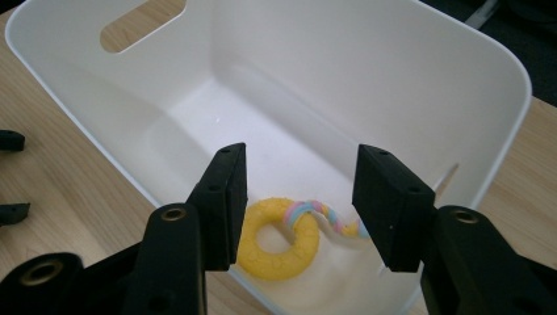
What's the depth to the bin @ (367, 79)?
Around 0.232m.
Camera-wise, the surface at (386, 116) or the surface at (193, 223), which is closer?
The surface at (193, 223).
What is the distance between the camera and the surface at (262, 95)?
Around 0.315m.
